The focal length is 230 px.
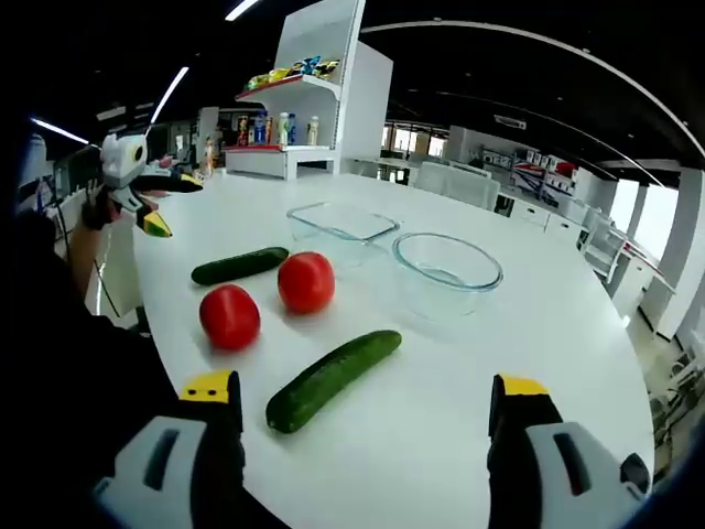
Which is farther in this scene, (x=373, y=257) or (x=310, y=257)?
(x=373, y=257)

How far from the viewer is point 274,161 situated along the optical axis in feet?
3.288

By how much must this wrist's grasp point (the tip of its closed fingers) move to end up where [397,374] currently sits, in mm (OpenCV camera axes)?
(20, 55, 89)

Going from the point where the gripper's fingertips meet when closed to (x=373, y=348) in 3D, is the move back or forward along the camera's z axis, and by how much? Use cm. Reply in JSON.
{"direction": "forward", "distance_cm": 8.3}

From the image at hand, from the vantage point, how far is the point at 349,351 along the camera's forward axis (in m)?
0.201

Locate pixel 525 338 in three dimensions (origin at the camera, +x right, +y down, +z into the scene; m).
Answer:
(0.232, 0.107, 0.268)

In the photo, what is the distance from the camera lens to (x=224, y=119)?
201.47 inches

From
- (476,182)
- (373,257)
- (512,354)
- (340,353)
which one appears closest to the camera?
(340,353)

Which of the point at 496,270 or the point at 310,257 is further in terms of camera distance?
the point at 496,270

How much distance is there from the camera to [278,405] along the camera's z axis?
14.6cm

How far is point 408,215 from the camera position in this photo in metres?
0.693

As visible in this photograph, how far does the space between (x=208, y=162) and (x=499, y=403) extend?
153.7 cm

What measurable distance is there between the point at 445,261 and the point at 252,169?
1.192 metres

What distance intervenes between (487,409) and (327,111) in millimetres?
1398

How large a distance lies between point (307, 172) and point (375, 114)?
241.6 cm

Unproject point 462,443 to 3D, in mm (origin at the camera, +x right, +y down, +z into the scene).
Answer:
(84, 157, 147)

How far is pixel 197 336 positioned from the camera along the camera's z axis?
0.212 m

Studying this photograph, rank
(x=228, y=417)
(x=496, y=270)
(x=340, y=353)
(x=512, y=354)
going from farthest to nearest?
(x=496, y=270) > (x=512, y=354) > (x=340, y=353) > (x=228, y=417)

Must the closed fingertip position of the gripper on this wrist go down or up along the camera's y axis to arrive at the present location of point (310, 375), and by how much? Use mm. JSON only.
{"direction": "down", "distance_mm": 34}

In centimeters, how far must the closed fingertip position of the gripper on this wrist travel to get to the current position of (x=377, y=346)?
8.9

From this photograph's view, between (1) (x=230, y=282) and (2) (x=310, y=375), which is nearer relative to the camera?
(2) (x=310, y=375)

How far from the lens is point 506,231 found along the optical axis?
726mm

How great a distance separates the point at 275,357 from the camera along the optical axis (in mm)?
215

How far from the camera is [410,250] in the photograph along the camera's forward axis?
1.210ft

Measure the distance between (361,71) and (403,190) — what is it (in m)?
2.574

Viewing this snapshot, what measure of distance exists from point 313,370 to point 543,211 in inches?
96.00

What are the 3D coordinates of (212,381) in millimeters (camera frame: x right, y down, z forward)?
(-69, 52, 77)
